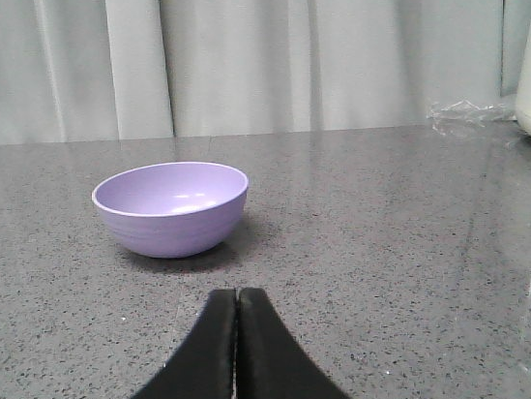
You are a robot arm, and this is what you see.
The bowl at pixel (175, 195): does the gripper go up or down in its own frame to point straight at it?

down

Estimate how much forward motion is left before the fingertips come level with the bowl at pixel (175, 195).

344mm

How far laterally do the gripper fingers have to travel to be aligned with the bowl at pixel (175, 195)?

left: 59mm

